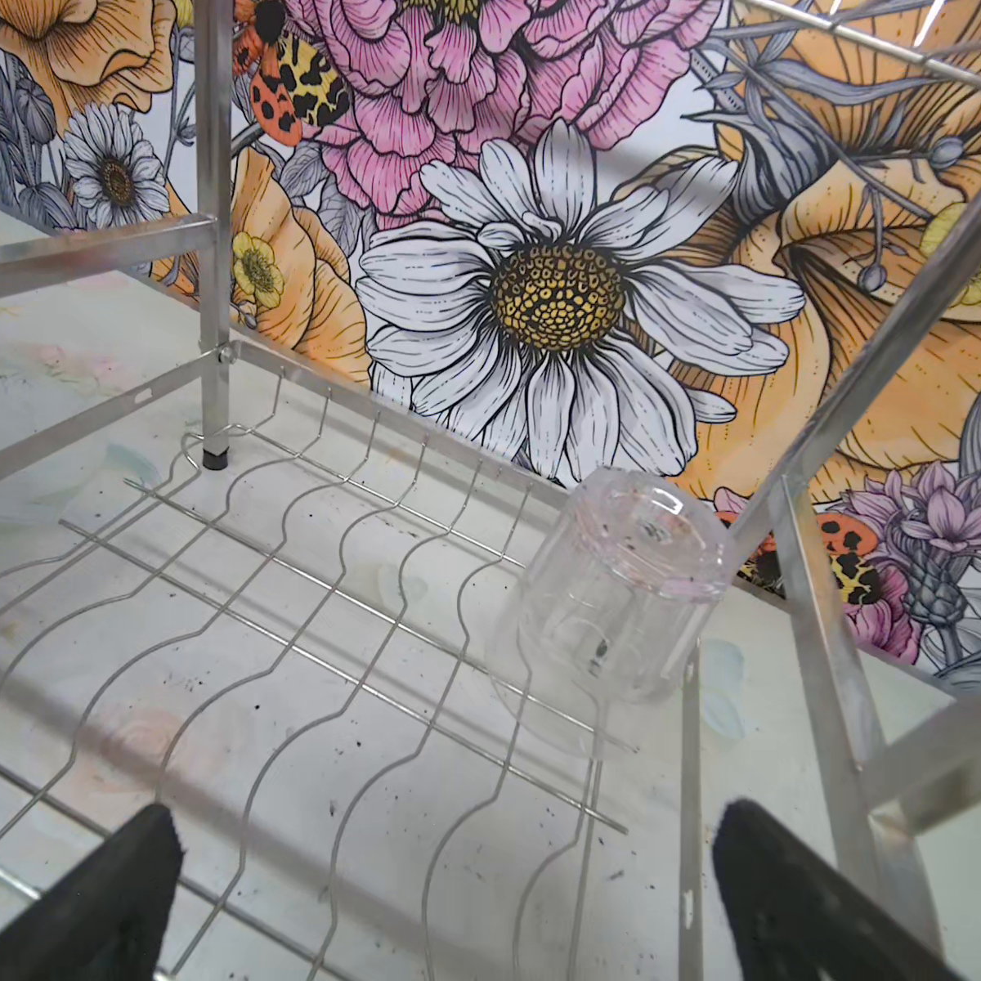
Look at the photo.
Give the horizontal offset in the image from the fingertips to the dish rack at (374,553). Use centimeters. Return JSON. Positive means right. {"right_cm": -4.5}
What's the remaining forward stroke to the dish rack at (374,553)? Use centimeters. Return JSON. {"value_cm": 25.0}
